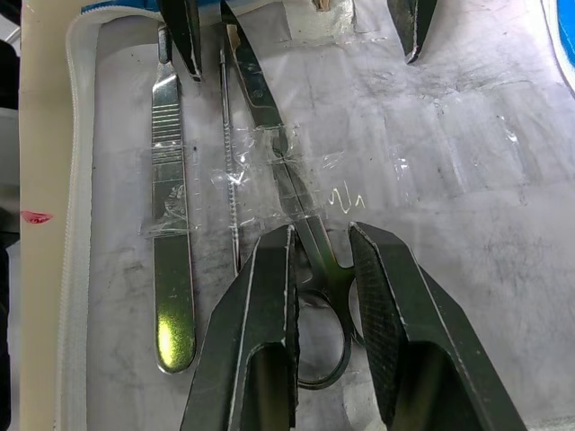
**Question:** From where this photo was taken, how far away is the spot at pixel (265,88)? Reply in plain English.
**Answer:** I'd estimate 4.9 inches.

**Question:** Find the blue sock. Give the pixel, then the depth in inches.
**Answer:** I can't find the blue sock in this picture.

